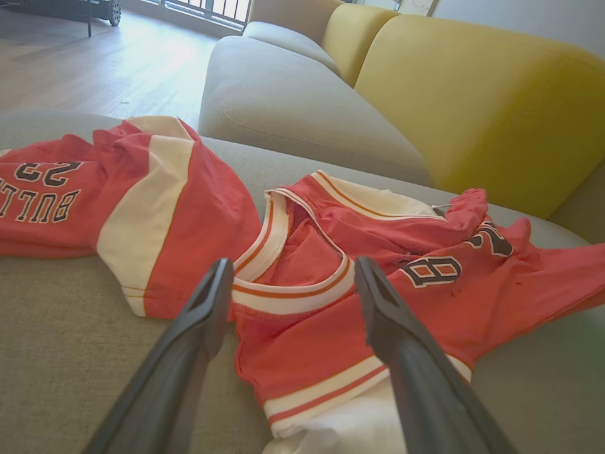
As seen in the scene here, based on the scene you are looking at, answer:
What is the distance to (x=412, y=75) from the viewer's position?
1.082 metres

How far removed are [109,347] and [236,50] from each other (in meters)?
1.187

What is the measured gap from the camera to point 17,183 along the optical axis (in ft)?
0.659

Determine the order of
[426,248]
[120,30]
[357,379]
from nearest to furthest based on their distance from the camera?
[357,379] < [426,248] < [120,30]

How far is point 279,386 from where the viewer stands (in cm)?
16.6

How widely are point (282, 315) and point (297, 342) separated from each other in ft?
0.062

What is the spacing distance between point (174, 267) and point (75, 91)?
1.504 meters

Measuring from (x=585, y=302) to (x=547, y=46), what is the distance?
641 mm

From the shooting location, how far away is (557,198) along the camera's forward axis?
0.773m

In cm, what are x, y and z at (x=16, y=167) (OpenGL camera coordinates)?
(-20.3, 4.3, -20.6)

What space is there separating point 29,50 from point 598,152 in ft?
7.451

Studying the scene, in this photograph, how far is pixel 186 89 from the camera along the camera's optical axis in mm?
1684

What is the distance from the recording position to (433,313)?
0.235 meters

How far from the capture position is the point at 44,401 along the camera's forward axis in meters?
0.140

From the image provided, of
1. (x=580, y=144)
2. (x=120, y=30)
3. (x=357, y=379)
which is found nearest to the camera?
(x=357, y=379)

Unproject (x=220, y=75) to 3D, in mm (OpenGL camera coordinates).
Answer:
(-226, 419, -858)

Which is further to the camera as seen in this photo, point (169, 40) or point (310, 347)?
point (169, 40)

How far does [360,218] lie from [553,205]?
0.751 meters

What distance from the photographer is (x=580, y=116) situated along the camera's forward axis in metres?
0.661

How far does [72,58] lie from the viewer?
1534mm

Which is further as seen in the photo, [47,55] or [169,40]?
[169,40]

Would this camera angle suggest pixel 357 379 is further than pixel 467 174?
No

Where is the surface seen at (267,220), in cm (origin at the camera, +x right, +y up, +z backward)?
(-3.1, 0.6, -27.2)
